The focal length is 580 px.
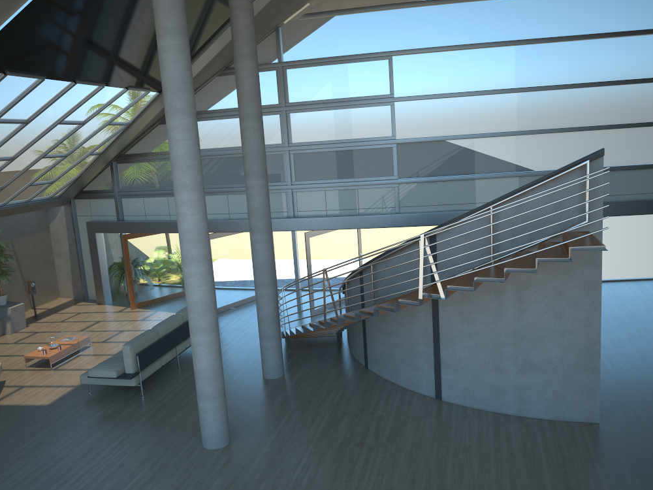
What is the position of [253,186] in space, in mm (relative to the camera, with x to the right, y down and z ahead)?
(-1183, -950, 9409)

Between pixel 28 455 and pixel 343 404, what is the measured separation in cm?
445

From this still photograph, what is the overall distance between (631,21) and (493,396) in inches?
339

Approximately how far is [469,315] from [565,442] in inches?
78.9

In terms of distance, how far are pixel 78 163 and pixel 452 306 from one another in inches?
380

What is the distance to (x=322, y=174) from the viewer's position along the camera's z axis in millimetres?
13229

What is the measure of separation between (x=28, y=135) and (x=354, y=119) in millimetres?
6541

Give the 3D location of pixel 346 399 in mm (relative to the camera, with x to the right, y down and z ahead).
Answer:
(309, 2397, 8993)

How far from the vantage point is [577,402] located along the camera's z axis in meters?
7.77

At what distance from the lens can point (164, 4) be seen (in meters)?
6.79

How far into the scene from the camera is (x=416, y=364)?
896 centimetres

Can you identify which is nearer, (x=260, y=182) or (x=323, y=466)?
(x=323, y=466)

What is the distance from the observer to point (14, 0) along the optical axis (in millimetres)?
7054

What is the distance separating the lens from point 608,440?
7.33m

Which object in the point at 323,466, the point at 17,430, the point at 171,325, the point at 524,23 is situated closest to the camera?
the point at 323,466

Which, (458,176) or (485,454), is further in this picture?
(458,176)

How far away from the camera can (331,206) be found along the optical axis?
13315 millimetres

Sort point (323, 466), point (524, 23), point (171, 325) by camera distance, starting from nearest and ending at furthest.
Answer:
point (323, 466) → point (171, 325) → point (524, 23)

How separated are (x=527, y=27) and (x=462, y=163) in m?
3.05

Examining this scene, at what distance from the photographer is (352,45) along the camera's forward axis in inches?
495

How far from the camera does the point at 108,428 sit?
858 centimetres

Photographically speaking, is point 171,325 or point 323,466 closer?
point 323,466

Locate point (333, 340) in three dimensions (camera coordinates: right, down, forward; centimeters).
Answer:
(14, 193, 1169)
